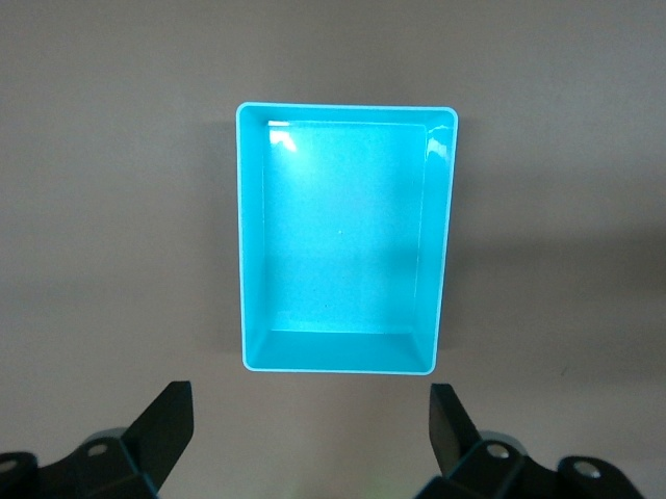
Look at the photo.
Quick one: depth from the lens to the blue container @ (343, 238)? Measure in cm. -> 56.9 cm
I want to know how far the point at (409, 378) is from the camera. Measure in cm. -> 62.2 cm
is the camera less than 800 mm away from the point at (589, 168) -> Yep
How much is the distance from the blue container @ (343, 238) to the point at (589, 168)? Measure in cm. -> 35.0 cm
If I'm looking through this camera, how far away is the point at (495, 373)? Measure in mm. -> 620 mm
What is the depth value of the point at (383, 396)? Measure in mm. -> 629 mm
